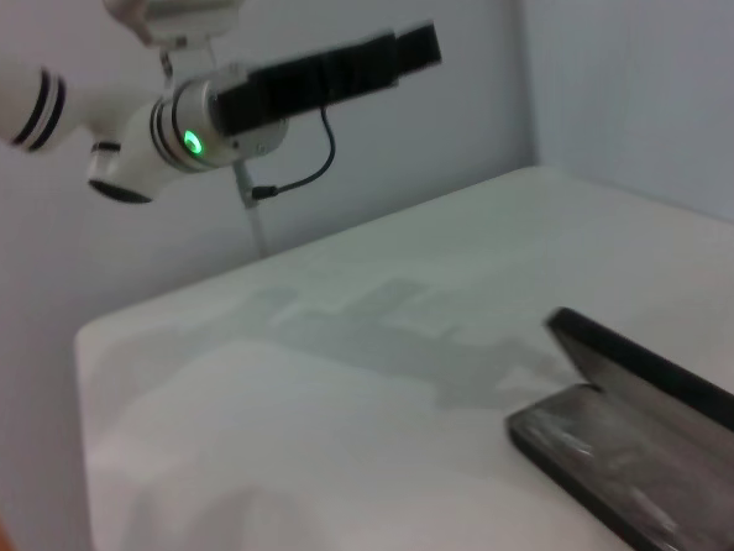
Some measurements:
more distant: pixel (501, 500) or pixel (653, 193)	Pixel (653, 193)
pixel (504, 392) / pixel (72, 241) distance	0.540 metres
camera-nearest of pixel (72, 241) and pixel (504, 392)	Pixel (504, 392)
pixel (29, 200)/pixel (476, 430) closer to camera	Pixel (476, 430)
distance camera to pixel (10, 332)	0.849 metres
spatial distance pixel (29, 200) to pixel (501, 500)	0.617 metres
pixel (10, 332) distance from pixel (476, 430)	0.591 metres
